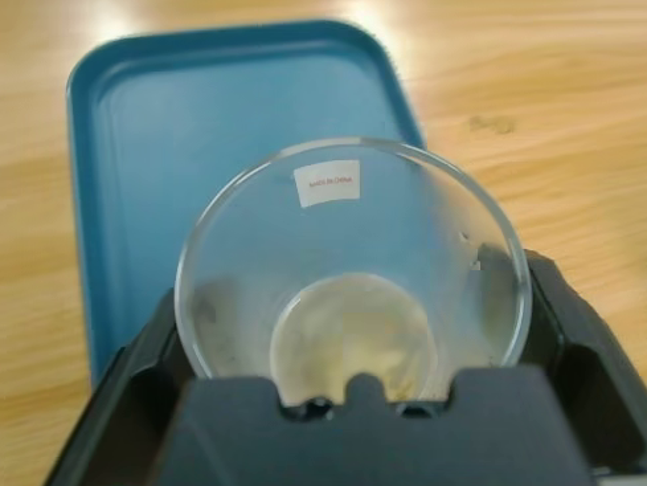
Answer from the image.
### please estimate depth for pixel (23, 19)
Roughly 252 mm

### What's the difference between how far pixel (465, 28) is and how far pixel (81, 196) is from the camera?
Roughly 87 mm

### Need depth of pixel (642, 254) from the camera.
Roughly 207 mm

